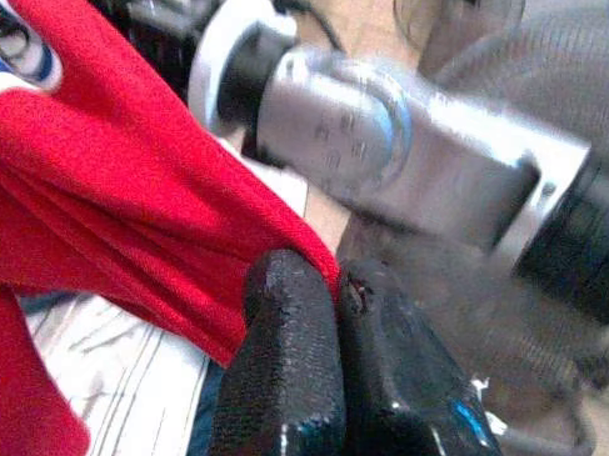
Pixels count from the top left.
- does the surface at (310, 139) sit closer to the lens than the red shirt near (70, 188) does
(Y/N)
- N
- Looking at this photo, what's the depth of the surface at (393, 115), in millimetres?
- Roughly 192 millimetres.
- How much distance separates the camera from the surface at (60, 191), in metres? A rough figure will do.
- 0.11 metres from the camera.
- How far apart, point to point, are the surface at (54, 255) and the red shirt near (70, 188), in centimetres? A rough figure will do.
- It comes to 3 centimetres.
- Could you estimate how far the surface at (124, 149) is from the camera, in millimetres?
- Maybe 107 millimetres.
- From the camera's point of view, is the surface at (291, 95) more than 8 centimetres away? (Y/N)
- Y
